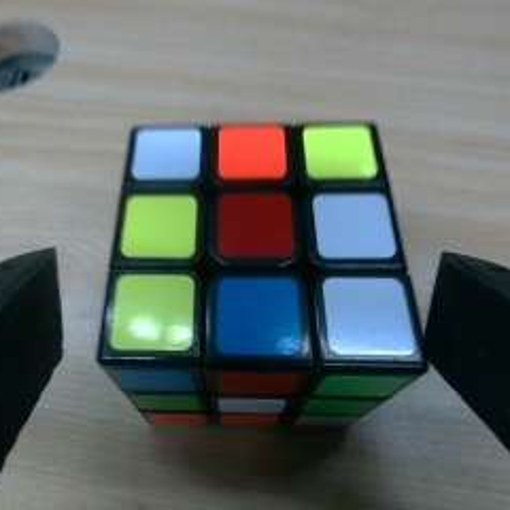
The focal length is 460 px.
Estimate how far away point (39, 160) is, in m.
0.18
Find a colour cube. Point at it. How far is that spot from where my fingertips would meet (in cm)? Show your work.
Where the fingertips would meet: at (233, 281), depth ≈ 11.2 cm
Colour cube: at (262, 330), depth ≈ 8.0 cm
Ahead = object depth - fingertip depth = 8.0 - 11.2 = -3.2 cm
Right of the fingertips ≈ 0.3 cm
Down from the fingertips ≈ 0.7 cm
Distance = √(ahead² + right² + down²) = √((-3.2)² + 0.3² + 0.7²) = 3.3 cm
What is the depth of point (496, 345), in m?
0.08
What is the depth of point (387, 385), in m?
0.08
